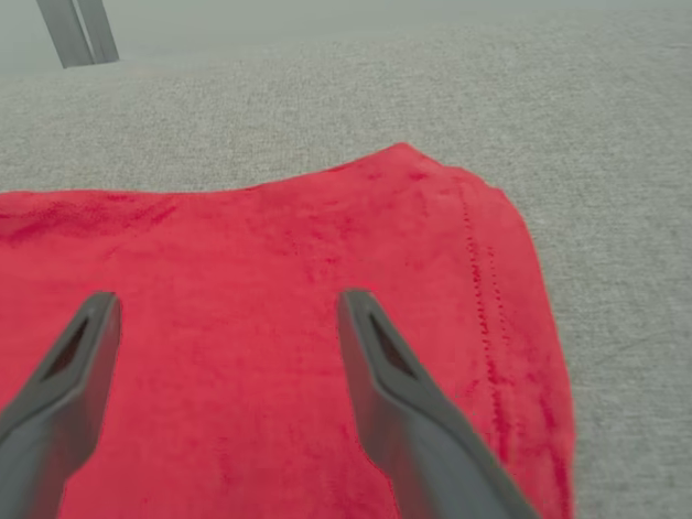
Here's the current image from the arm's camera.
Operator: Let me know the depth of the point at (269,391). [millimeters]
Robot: Maybe 149 mm.
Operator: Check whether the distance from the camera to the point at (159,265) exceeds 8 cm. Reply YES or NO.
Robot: YES.
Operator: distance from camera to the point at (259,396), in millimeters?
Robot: 147 mm, roughly.
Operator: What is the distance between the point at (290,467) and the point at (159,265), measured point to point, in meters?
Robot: It's about 0.085 m.
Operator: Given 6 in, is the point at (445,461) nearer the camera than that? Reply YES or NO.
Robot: YES.
